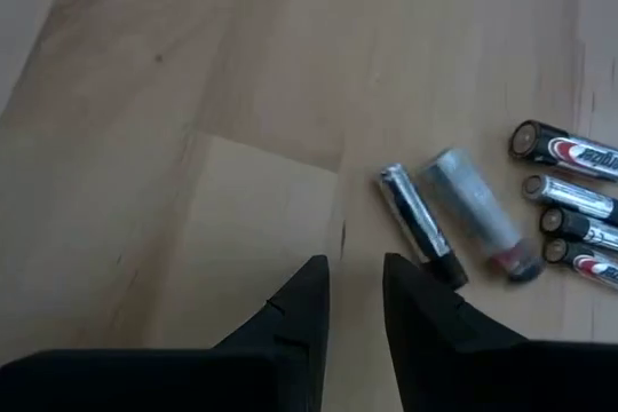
With x increasing rightward, is the step dx from the image centre to the dark battery at (564,223) positive?
A: yes B: no
A
If a crop box centered on the dark battery at (564,223) were slid until it was centered on the silvery battery at (460,189), would it slide left or right?
A: right B: left
B
